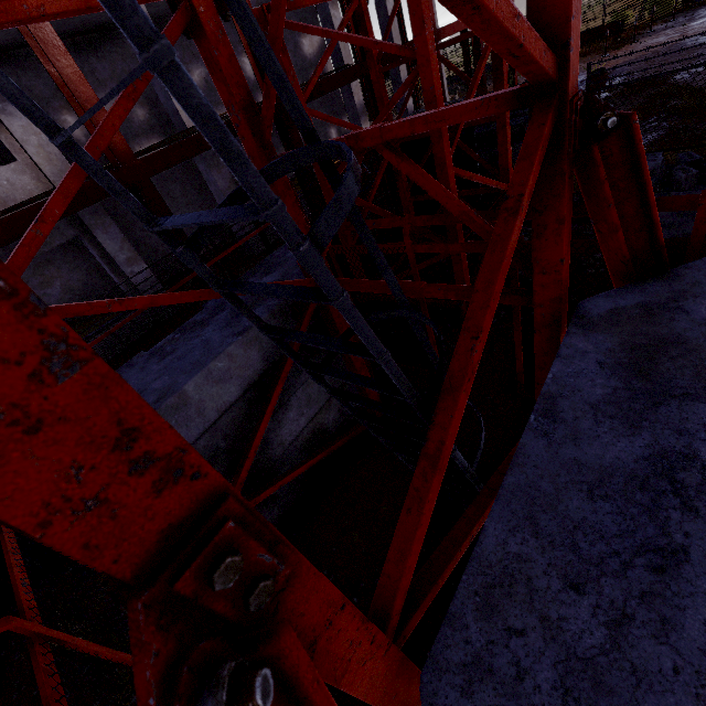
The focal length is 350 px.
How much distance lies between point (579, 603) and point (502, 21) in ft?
6.37

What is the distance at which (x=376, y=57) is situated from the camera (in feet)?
22.0

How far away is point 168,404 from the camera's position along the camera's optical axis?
3076mm

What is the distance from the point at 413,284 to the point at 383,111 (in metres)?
3.31

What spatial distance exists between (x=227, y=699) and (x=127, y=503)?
304 mm

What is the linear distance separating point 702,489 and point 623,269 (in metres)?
1.53

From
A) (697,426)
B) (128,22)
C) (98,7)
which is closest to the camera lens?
(128,22)

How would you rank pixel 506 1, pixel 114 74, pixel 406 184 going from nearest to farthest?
pixel 506 1, pixel 406 184, pixel 114 74

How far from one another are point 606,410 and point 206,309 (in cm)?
409

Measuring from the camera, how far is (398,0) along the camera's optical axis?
5.93 meters

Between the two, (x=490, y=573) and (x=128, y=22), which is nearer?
(x=128, y=22)

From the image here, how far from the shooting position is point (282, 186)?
326 cm

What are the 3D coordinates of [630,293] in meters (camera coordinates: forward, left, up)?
(2.22, -1.74, 0.37)

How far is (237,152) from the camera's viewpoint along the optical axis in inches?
27.8

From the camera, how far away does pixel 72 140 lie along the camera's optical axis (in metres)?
1.03

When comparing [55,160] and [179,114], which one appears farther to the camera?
[179,114]

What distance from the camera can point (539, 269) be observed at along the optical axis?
7.50ft

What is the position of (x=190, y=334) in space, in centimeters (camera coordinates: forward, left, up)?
(394, 182, 20)

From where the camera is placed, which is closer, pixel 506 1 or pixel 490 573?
pixel 506 1

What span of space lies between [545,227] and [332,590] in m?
2.17

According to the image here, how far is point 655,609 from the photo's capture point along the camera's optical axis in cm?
114

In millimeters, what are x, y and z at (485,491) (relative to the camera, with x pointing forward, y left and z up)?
(2143, -807, -840)

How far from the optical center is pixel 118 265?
9750 millimetres
